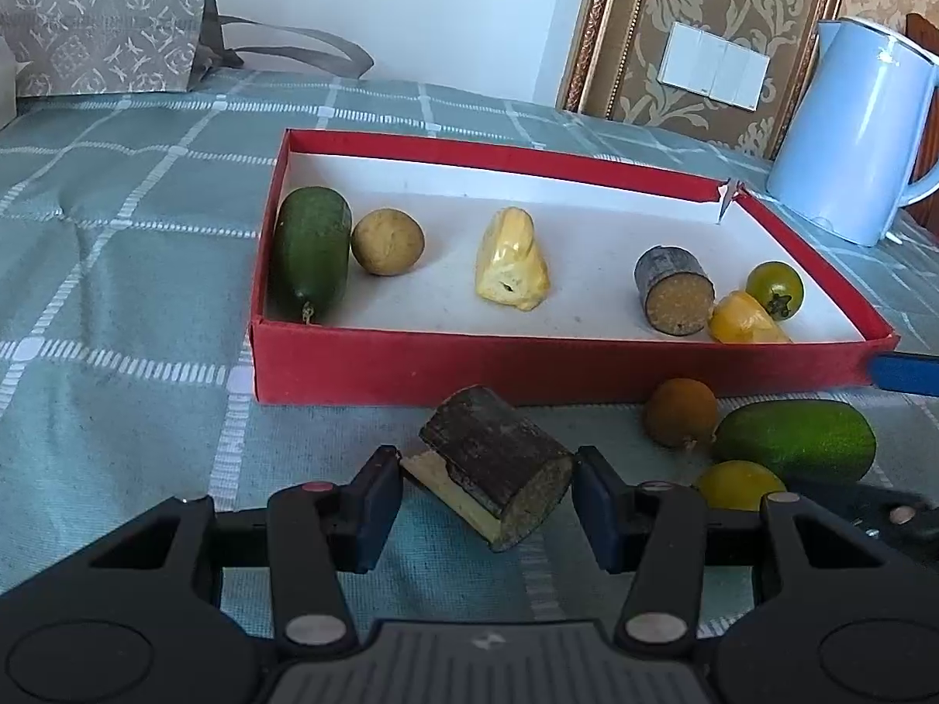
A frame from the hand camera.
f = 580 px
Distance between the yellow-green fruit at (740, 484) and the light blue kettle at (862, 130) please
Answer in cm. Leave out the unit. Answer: 52
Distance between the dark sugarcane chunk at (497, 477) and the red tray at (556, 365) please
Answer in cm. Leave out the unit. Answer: 7
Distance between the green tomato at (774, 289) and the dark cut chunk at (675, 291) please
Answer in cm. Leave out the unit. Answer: 8
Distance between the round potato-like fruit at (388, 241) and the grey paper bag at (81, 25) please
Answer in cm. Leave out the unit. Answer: 40
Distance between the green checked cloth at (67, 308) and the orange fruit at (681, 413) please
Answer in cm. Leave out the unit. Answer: 24
